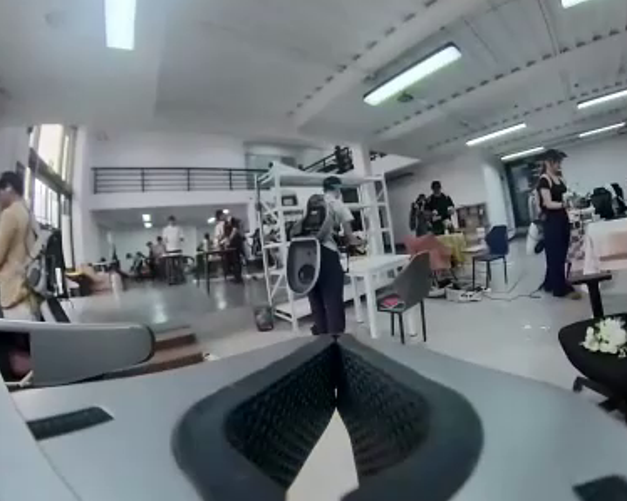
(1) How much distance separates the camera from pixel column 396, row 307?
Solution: 177.6 cm
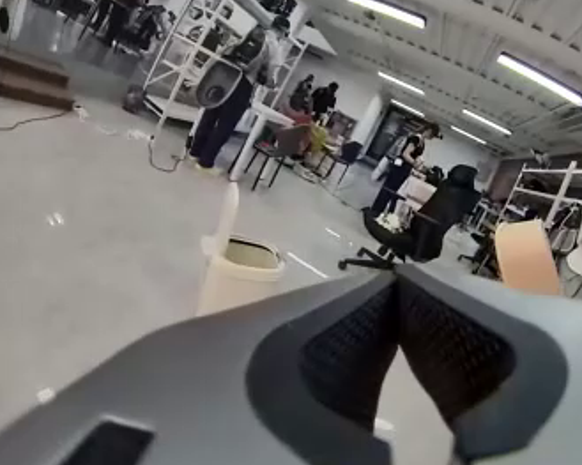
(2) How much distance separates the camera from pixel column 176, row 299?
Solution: 122.3 cm
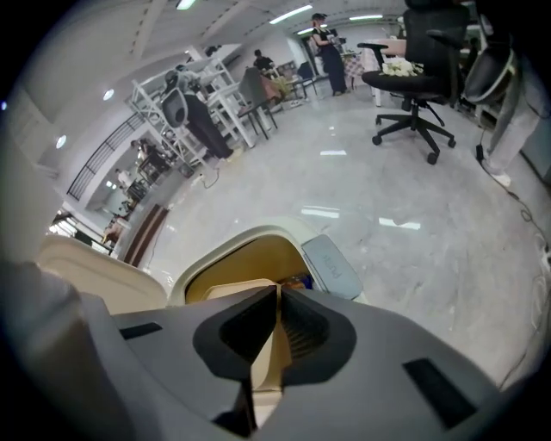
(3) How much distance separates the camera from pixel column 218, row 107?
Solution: 148.0 cm
